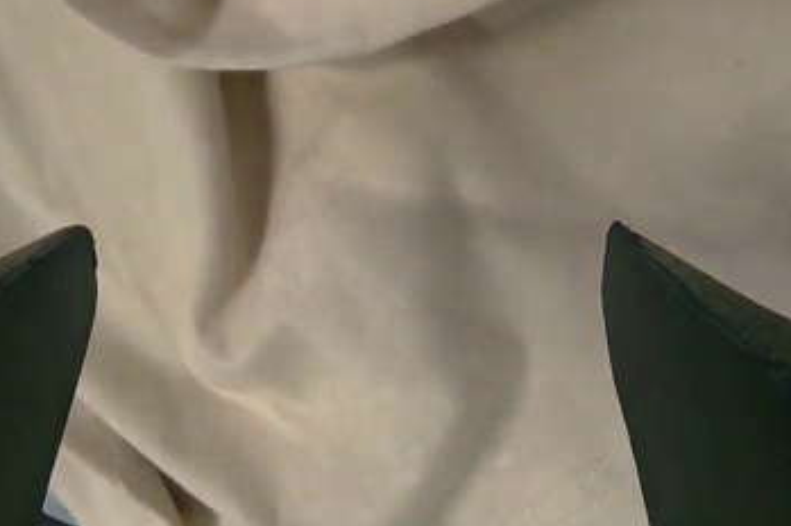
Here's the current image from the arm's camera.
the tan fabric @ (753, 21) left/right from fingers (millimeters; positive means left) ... -73
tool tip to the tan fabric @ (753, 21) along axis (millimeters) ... 39
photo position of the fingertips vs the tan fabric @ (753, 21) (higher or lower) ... lower
